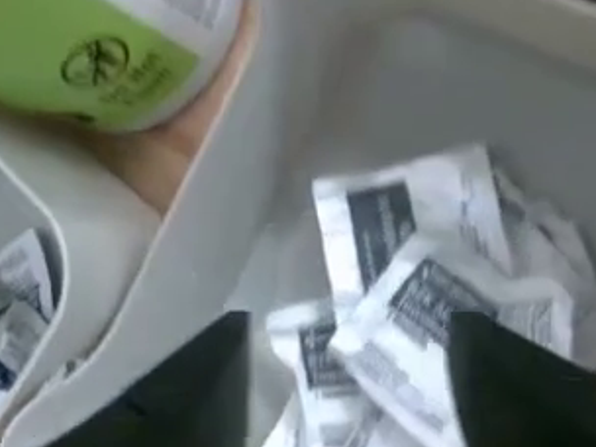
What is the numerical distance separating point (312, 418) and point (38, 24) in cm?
14.6

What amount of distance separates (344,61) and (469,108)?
0.046m

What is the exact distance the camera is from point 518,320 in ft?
0.601

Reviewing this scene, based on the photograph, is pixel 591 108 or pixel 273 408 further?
pixel 273 408

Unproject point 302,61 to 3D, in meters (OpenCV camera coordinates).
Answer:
(0.002, -0.052, 0.204)

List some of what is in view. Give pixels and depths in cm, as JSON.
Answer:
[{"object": "white squares", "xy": [432, 334], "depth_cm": 18.9}]

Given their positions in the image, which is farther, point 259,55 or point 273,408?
point 273,408

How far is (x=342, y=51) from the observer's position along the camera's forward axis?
0.716 ft

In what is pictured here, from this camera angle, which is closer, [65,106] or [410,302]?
[410,302]

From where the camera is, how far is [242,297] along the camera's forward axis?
0.780 feet

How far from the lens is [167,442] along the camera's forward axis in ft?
0.207

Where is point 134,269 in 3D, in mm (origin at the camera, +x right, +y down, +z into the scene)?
(-53, 15, 204)

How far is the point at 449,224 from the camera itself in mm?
194

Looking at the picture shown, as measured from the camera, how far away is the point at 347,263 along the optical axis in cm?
20.0

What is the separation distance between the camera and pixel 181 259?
205mm

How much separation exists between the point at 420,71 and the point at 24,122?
0.148 meters

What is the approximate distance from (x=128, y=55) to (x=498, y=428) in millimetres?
172

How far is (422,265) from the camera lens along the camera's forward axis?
193 mm
